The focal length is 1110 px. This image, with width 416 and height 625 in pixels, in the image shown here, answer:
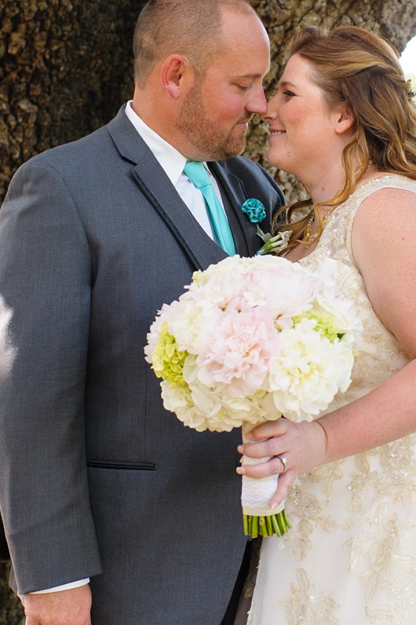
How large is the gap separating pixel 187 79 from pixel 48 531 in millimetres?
1263

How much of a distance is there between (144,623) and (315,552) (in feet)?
1.49

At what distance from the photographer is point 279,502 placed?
8.05 ft

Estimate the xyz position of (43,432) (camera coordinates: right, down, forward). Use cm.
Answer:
(-39, 28, 270)

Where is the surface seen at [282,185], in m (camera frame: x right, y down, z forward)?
(0.28, -0.49, 4.22)

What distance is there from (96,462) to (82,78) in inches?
73.5

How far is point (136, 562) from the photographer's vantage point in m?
2.82

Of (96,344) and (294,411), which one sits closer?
(294,411)

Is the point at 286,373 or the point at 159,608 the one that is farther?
the point at 159,608

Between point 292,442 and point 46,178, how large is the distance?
0.93 metres

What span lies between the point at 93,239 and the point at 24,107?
5.01 feet

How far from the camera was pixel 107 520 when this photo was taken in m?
2.84

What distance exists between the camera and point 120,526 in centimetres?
283

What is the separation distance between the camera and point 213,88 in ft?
10.1

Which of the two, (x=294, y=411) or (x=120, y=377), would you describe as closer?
(x=294, y=411)

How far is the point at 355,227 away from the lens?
2.78m

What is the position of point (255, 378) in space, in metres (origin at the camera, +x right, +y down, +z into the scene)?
(0.10, 0.13, 2.25)

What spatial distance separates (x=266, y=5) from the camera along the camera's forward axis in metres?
3.99

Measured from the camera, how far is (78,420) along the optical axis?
2772mm

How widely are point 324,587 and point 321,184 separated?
1.10 meters

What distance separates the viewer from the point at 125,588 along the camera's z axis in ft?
9.23
